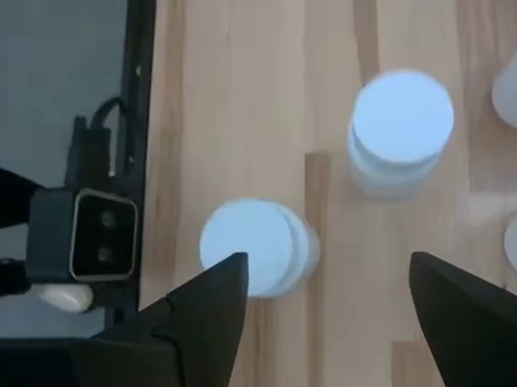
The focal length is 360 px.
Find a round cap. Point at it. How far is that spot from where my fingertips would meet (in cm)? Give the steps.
Where the fingertips would meet: at (330, 264), depth: about 10.9 cm
Round cap: at (402, 119), depth: about 13.0 cm
Forward = object depth - fingertip depth = 13.0 - 10.9 = 2.1 cm
Right of the fingertips: about 2.8 cm
Down from the fingertips: about -4.9 cm
Straight-line distance = sqrt(forward^2 + right^2 + down^2) = sqrt(2.1^2 + 2.8^2 + (-4.9)^2) = 6.0 cm
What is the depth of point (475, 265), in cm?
18.3
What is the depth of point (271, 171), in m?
0.208
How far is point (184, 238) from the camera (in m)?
0.210
